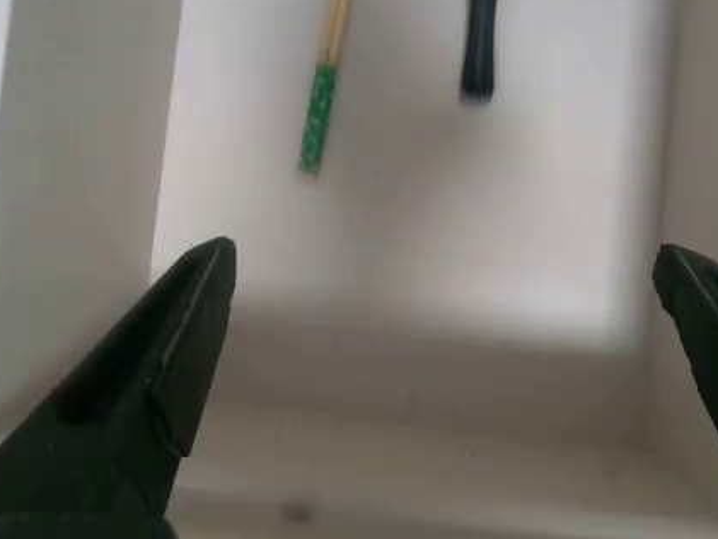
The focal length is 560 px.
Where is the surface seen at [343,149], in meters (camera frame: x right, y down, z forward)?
(-0.009, -0.080, 0.373)

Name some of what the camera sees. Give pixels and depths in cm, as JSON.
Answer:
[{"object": "chopsticks", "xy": [326, 70], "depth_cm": 36.8}, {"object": "spoon", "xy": [480, 45], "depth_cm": 35.4}, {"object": "drawer", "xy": [70, 222], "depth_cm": 30.9}]

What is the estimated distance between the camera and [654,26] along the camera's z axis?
33.3cm

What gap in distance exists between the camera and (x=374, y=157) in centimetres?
37.0

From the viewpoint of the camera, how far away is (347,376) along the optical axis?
37.4 centimetres

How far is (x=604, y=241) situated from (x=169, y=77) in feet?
1.013

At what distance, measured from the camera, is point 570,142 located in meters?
0.350

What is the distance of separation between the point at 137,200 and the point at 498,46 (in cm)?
25.5

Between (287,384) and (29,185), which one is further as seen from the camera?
(287,384)

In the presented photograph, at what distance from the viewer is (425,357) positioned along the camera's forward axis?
0.365 m

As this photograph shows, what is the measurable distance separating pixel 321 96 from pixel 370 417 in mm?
217

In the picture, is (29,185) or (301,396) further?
(301,396)

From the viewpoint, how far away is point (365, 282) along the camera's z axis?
36.8 centimetres

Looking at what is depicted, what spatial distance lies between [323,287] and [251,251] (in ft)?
0.180

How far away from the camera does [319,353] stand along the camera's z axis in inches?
14.77

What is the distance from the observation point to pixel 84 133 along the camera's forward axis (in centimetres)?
31.2

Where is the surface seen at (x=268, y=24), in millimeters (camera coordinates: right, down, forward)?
(-60, -165, 378)
